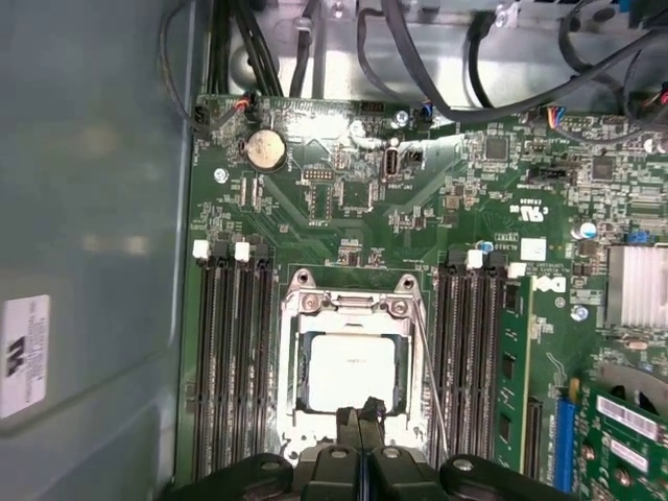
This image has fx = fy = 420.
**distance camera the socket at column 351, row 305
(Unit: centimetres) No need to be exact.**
Roughly 22 cm.

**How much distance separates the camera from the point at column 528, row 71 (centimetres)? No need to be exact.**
The camera is 24 cm from the point at column 528, row 71.

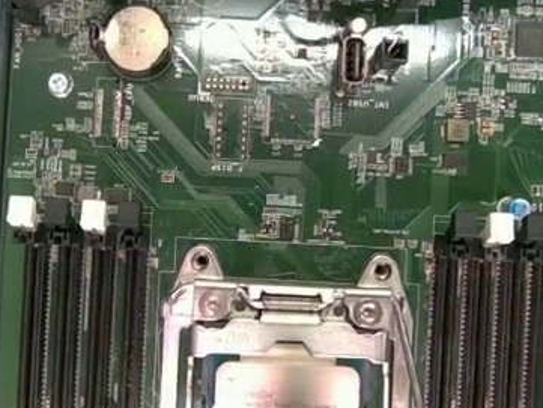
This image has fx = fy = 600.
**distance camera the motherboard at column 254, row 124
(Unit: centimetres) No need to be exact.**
Roughly 19 cm.

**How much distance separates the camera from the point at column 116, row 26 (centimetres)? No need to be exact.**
The camera is 18 cm from the point at column 116, row 26.

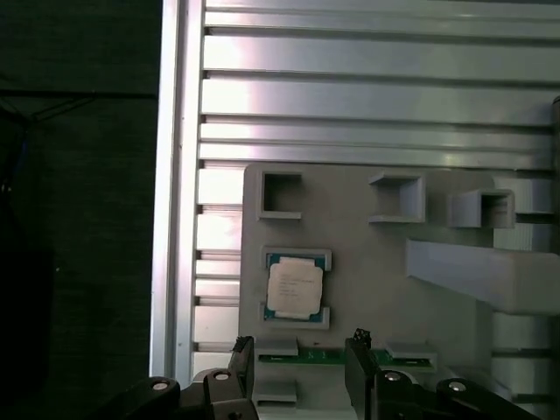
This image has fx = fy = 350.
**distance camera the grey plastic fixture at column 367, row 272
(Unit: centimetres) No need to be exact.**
Roughly 30 cm.

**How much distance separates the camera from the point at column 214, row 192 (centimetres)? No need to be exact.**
The camera is 30 cm from the point at column 214, row 192.

